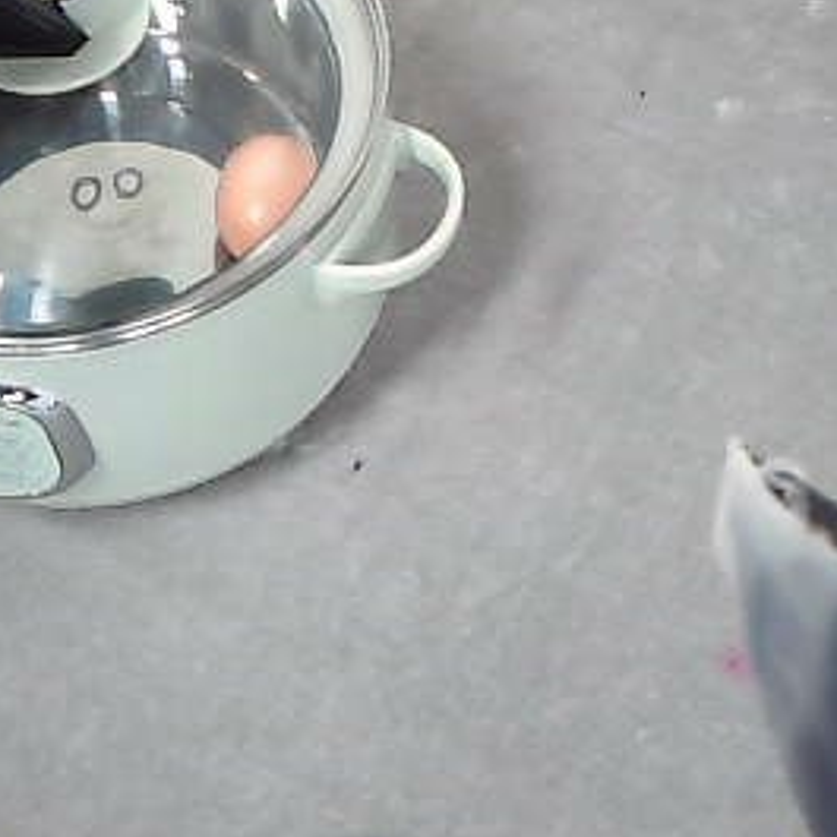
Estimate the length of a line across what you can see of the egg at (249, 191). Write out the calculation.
Real size ≈ 4.6 cm
Edge pixels: (218, 223), (301, 140)
Apparent size = √((301 − 218)² + (223 − 140)²) = 117 px
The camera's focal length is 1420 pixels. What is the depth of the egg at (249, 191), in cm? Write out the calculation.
Depth = focal length × real size ÷ apparent size = 1420 × 4.6 ÷ 117 = 55.8 cm
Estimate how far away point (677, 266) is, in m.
0.623
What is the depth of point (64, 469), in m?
0.486
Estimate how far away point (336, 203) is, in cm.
48.0
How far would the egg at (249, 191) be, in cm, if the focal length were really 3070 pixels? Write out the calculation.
Depth = focal length × real size ÷ apparent size = 3070 × 4.6 ÷ 117 = 120.7 cm
